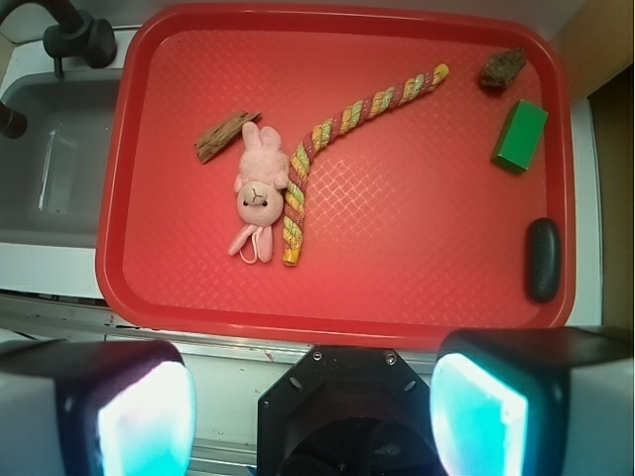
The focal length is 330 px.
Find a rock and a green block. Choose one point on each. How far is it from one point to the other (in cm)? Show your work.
Rock: at (503, 68), depth ≈ 27.6 cm
Green block: at (522, 135), depth ≈ 27.7 cm
Offset in the image plane ≈ 6.2 cm
Depth offset = 27.7 - 27.6 = 0.1 cm
Straight-line distance = sqrt(offset in the image plane^2 + depth offset^2) = sqrt(6.2^2 + 0.1^2) = 6.2 cm
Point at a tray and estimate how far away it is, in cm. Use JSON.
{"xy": [416, 287], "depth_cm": 27.8}
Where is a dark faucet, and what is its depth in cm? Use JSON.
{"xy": [74, 35], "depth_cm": 27.4}
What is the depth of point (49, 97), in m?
0.306
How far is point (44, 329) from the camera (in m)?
0.285
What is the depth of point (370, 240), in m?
0.282
